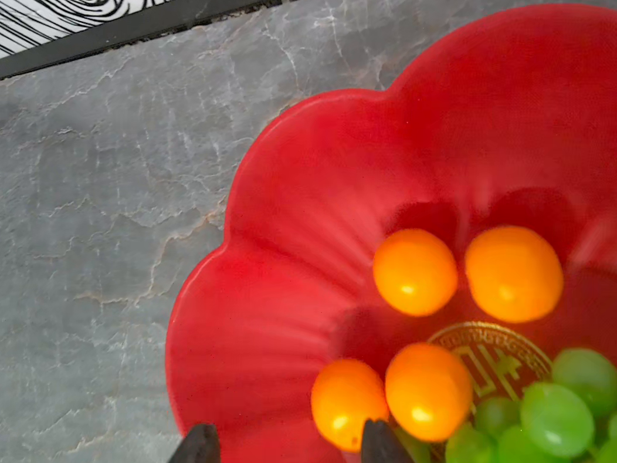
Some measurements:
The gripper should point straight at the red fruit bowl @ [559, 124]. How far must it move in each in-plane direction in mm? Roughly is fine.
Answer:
92 mm to the right / 54 mm up
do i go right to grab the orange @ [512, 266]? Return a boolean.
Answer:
true
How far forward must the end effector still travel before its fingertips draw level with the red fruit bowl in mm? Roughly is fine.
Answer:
68 mm
